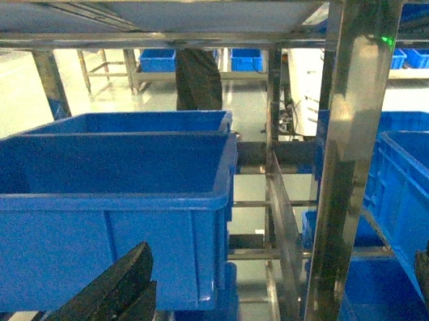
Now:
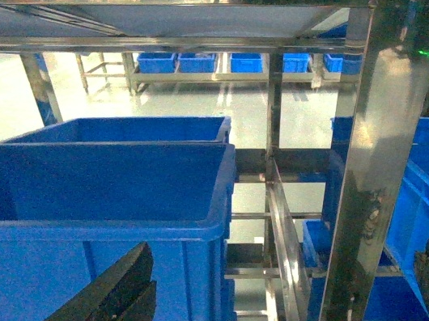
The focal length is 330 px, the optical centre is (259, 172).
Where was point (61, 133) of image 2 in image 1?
[71, 126]
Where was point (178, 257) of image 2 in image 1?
[187, 226]
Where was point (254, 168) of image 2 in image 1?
[255, 161]
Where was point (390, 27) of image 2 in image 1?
[358, 19]
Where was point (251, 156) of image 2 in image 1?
[252, 149]
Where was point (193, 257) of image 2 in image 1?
[200, 227]
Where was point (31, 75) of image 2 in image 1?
[42, 72]
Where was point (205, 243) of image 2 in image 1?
[211, 212]
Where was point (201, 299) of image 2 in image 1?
[207, 266]
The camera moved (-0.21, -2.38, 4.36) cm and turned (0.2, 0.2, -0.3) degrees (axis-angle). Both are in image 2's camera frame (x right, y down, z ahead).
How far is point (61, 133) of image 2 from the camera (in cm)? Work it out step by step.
Same point in image 1: (71, 126)
Lens distortion: small
Without the rotation = (71, 126) rotated by (-0.2, -0.2, 0.3) degrees = (70, 126)
Disparity in x = 70 − 61 = 9 px, too small to triangulate
Depth ≈ 86.7 cm
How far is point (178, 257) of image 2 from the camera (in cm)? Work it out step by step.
Same point in image 1: (187, 226)
Lens distortion: small
Without the rotation = (187, 226) rotated by (-0.2, -0.2, 0.3) degrees = (185, 227)
Disparity in y = 227 − 257 = -30 px
Pixels from centre = 227 − 172 = 55 px
Depth = (focal length × move down − pixels from centre × move ahead) / disparity = (330 × (-2.38) − 55 × 4.36) / (-30) = (-785.4 − 239.8) / (-30) = -1025.2 / (-30) = 34.2 cm
